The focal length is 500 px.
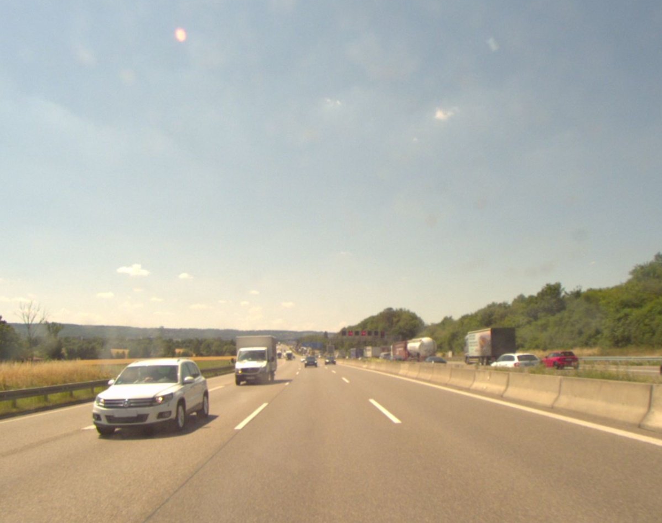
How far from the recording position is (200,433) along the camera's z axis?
431 inches

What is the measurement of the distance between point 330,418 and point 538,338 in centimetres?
7516

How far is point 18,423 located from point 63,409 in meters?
3.95

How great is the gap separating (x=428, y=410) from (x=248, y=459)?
7.22 m

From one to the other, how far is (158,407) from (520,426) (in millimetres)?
7588

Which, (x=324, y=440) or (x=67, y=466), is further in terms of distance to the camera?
(x=324, y=440)

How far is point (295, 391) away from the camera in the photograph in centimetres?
2272

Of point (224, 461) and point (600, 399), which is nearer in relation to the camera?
point (224, 461)

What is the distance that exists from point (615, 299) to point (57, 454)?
78.8m

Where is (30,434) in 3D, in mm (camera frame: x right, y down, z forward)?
(-7510, 4273, 11786)

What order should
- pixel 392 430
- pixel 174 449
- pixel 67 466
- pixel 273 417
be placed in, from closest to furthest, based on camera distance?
pixel 67 466, pixel 174 449, pixel 392 430, pixel 273 417

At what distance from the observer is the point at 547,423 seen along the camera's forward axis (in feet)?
35.2

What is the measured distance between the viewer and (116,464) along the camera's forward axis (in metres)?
7.86

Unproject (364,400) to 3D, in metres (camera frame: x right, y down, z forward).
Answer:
(1.14, 4.89, 16.97)

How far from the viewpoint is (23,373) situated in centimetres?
2421

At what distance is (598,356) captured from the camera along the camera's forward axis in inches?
1852

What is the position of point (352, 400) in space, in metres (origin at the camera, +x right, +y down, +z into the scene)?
(0.77, 4.98, 17.42)

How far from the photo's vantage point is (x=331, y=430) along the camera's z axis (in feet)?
34.4

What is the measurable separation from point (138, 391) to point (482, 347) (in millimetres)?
48702

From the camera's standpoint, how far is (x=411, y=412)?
13326 millimetres

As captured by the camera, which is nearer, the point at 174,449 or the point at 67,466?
the point at 67,466

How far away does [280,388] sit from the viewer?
25057mm

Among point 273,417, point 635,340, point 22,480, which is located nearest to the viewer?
point 22,480
